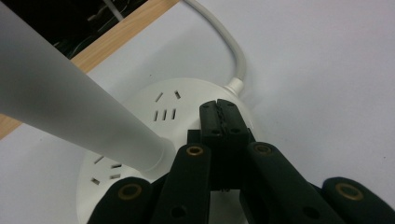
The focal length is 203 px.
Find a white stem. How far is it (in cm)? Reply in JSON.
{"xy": [69, 106], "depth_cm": 6.2}
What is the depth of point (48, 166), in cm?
19.1
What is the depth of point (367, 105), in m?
0.119
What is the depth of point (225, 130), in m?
0.082
